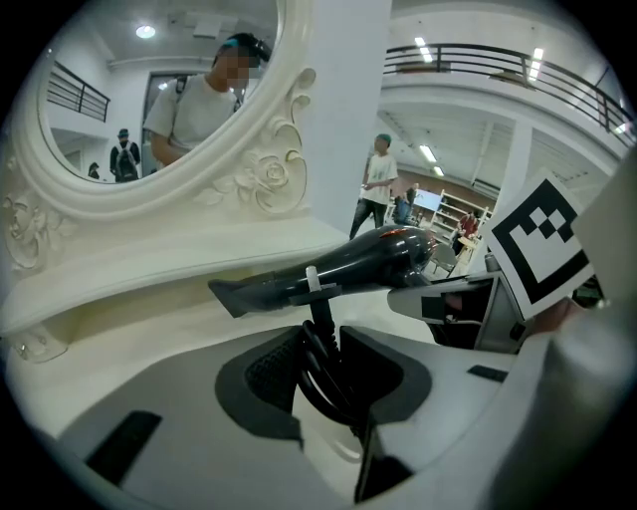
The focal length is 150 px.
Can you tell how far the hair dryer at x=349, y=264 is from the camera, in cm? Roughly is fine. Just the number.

16

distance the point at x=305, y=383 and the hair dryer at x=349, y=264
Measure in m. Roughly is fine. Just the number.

0.12

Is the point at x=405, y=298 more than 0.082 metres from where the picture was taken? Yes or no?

Yes

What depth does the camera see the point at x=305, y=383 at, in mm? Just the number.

90

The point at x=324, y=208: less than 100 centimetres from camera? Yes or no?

Yes

